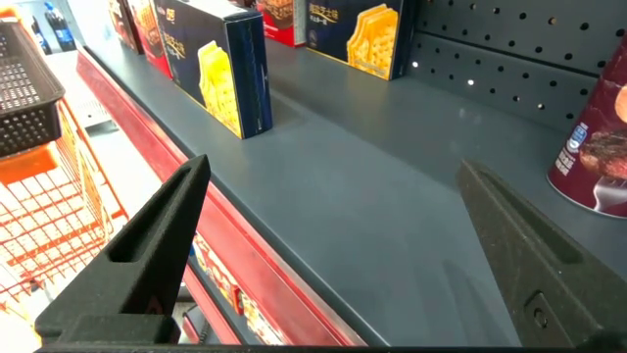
Q1. Please report the distance between the lens and the point at [250, 272].
A1. 24.7 cm

Q2. How far back from the lens is the dark red tapered tub at [598, 147]?
A2. 23.4 cm

Q3. Which one is closer up, the point at [353, 250] or the point at [141, 127]?
A3. the point at [353, 250]

Q4. How far from the dark red tapered tub at [598, 147] is the point at [353, 250]?
A4. 19.6 cm

Q5. whats closer to the camera the point at [158, 136] or the point at [178, 91]
A5. the point at [158, 136]

Q6. what depth is the point at [502, 77] at
A6. 34.5 cm

Q7. What's the range from the camera to the point at [141, 134]?
A7. 36.4 cm

